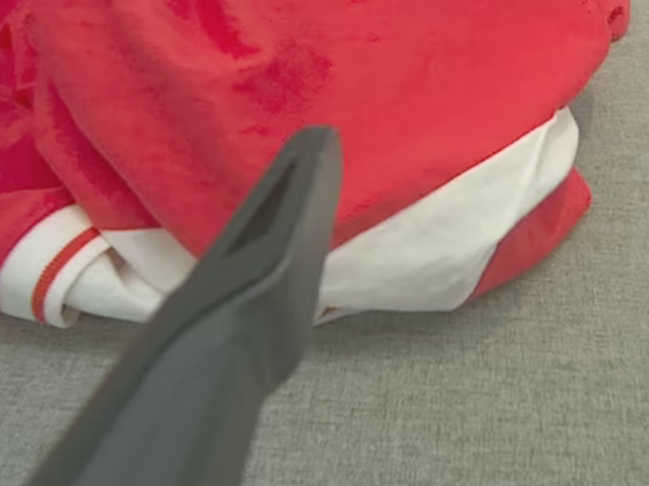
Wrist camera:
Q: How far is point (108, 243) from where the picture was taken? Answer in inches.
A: 9
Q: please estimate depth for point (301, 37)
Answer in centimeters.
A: 22
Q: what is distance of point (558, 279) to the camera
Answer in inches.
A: 9
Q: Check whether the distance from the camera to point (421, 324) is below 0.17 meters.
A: no
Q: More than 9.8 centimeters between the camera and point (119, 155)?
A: yes
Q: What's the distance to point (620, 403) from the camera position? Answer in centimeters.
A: 21
